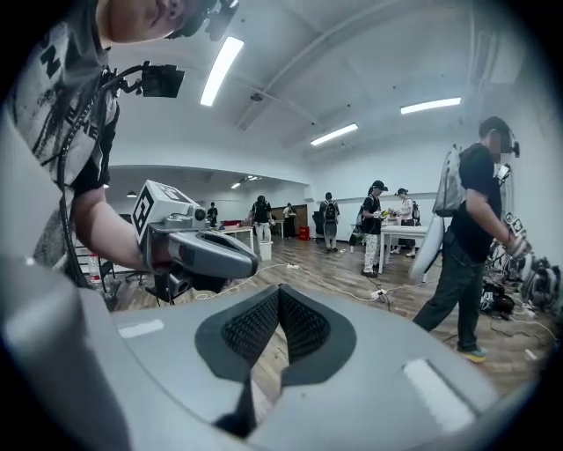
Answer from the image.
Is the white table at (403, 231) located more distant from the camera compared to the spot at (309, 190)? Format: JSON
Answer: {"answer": false}
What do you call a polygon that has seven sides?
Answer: a heptagon
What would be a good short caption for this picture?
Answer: Gripper's view of a busy workroom
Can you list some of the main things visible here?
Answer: gripper jaws, people, tables, backpacks, ceiling lights, cables
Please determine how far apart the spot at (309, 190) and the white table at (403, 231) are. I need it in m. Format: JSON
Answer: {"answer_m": 3.84}
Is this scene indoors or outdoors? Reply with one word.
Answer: Indoors
